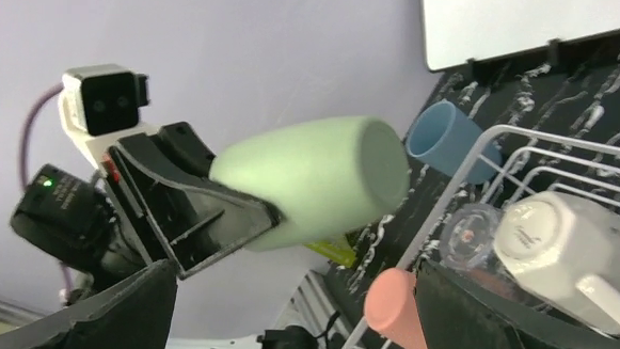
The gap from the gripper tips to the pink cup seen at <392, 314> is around 238mm.
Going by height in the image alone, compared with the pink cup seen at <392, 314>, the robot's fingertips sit higher.
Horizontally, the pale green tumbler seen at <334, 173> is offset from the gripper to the right.
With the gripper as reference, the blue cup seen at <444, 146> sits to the right.
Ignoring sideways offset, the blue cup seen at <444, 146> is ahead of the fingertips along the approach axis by 297mm.
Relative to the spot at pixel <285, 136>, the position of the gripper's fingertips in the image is lower.
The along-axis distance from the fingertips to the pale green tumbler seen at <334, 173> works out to 66mm.
